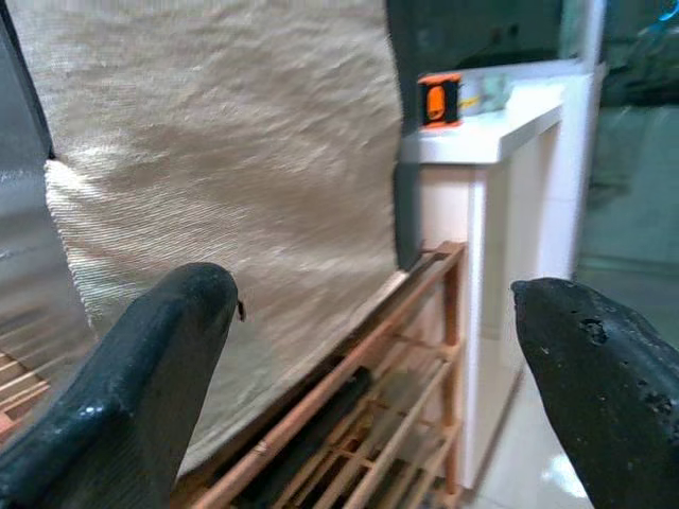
Check whether the distance from the camera to pixel (599, 397) is below 10 centimetres.
A. Yes
B. No
A. Yes

Compute the norm of the vector from pixel (599, 397) to pixel (163, 141).
A. 23.2 centimetres
B. 35.9 centimetres
C. 55.4 centimetres
A. 23.2 centimetres

Quick one: depth of pixel (142, 346)?
A. 6.3 centimetres
B. 11.0 centimetres
C. 3.6 centimetres
D. 2.1 centimetres
A. 6.3 centimetres

How far is pixel (103, 56) from pixel (407, 421)?
A. 25.1 centimetres
B. 53.7 centimetres
C. 11.7 centimetres
B. 53.7 centimetres

Between pixel (199, 64) and pixel (142, 346), how far is it?
A. 12.4 centimetres
B. 22.5 centimetres
C. 6.9 centimetres
B. 22.5 centimetres

Say which is more distant from the camera: pixel (163, 141) or pixel (290, 316).
A. pixel (163, 141)
B. pixel (290, 316)
B. pixel (290, 316)

Find the distance between pixel (103, 56) and the camera.
A. 43.6 centimetres
B. 21.0 centimetres
B. 21.0 centimetres

Along the viewing direction, how far away is pixel (407, 421)?
A. 30.2 centimetres
B. 58.0 centimetres
B. 58.0 centimetres

